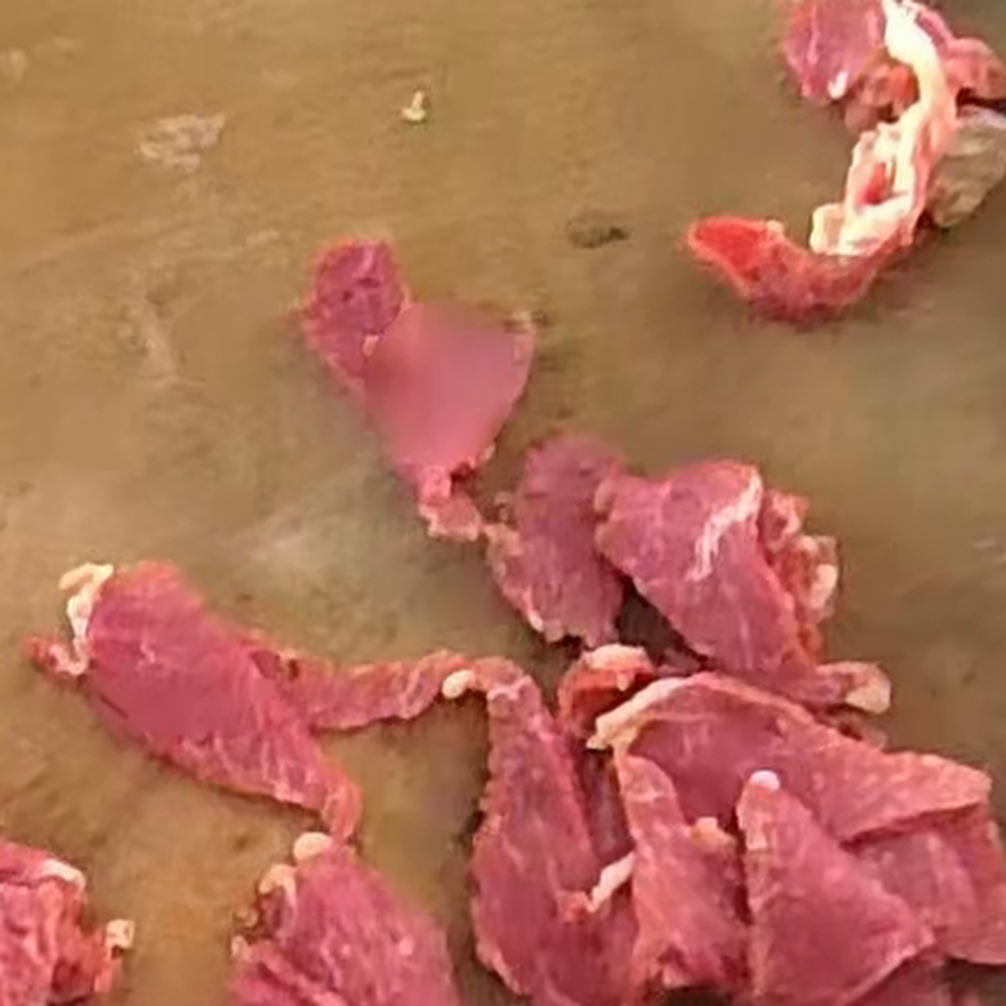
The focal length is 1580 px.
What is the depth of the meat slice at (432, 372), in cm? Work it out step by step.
Edges: (333, 244), (484, 538)
Real size ≈ 6.8 cm
Size in pixels = √((484 - 333)² + (538 - 244)²) = 331 px
Distance = focal length × real size / size in pixels = 1580 × 6.8 / 331 = 32.5 cm
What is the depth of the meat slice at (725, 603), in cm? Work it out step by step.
Edges: (653, 477), (877, 714)
Real size ≈ 6.4 cm
Size in pixels = √((877 - 653)² + (714 - 477)²) = 326 px
Distance = focal length × real size / size in pixels = 1580 × 6.4 / 326 = 31.0 cm
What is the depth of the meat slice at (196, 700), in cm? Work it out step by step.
Edges: (62, 578), (359, 823)
Real size ≈ 7.7 cm
Size in pixels = √((359 - 62)² + (823 - 578)²) = 385 px
Distance = focal length × real size / size in pixels = 1580 × 7.7 / 385 = 31.6 cm
